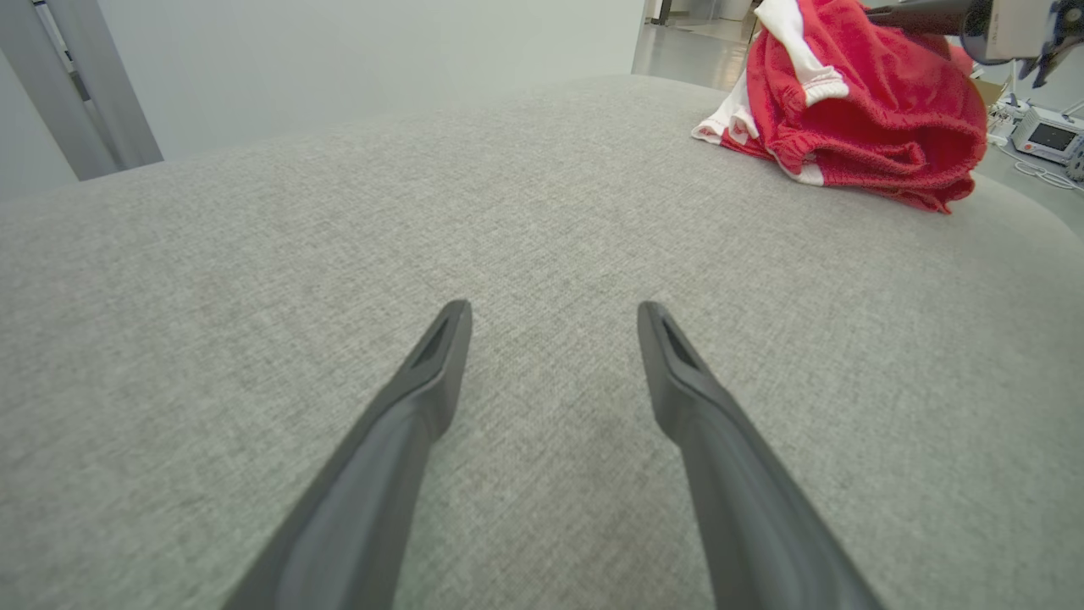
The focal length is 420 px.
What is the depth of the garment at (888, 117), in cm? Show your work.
Real size ≈ 14.4 cm
Edges: (748, 57), (981, 157)
Size in the image = √((981 - 748)² + (157 - 57)²) = 254 px
Depth = focal length · real size / size in the image = 420 · 14.4 / 254 = 23.8 cm
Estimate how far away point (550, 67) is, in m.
0.81
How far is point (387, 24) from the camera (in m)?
0.54
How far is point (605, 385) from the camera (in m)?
0.11
